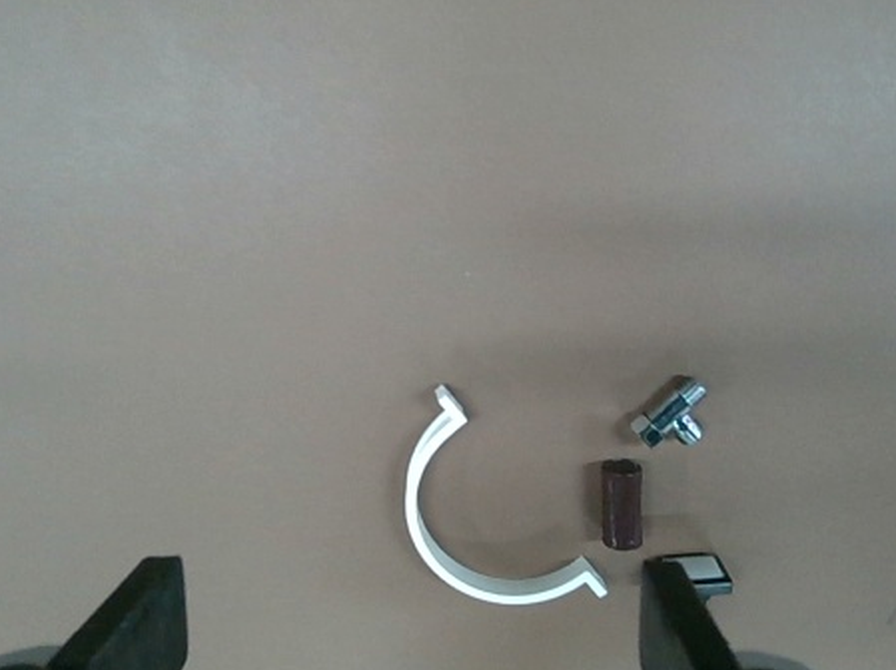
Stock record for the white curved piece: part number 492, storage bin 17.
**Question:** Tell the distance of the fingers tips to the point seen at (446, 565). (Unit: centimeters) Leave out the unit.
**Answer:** 43.0

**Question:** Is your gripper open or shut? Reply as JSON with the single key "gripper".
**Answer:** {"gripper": "open"}

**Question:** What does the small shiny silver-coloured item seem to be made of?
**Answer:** Polished metal

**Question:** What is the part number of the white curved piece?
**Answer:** The part number of the white curved piece is 492.

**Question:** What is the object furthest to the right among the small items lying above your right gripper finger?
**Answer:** It is a small, shiny metal T-shaped fitting.

